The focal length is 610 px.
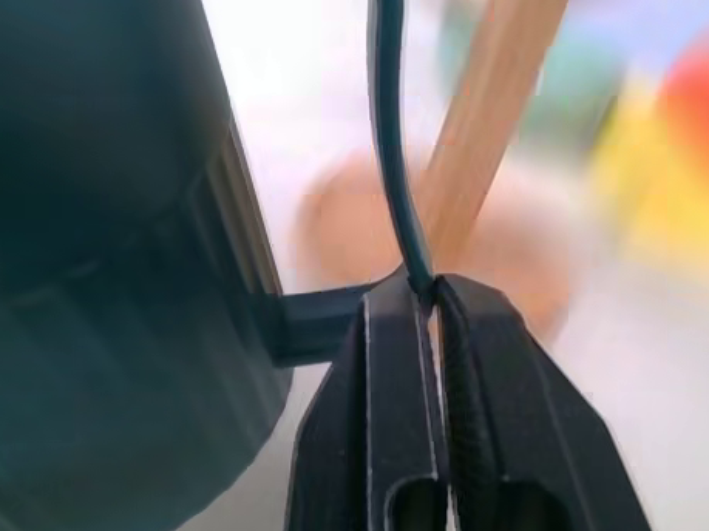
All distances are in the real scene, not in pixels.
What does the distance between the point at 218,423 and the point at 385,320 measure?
3.6 centimetres

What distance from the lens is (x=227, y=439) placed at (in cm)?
10.0

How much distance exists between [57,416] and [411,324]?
0.05 meters

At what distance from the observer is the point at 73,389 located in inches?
3.07

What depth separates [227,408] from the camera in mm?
97

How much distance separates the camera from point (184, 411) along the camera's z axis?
0.295 ft

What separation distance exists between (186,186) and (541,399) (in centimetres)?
5.0

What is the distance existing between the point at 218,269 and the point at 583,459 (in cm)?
5.3

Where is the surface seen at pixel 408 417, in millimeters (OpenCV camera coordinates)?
(6, 16, 63)

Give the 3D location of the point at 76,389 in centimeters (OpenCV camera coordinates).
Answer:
(-3.6, 1.6, 7.8)

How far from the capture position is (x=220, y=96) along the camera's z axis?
8.8 cm

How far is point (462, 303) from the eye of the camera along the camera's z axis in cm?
8.1

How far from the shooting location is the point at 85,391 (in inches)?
3.10

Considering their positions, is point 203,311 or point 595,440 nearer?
point 595,440

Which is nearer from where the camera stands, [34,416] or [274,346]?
[34,416]

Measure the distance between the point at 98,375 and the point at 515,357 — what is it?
5.2 centimetres

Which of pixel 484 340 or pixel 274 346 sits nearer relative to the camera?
pixel 484 340

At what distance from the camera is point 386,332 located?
0.247 ft

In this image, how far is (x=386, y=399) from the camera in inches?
2.57

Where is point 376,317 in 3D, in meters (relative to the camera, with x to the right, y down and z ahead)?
(0.003, 0.007, 0.079)
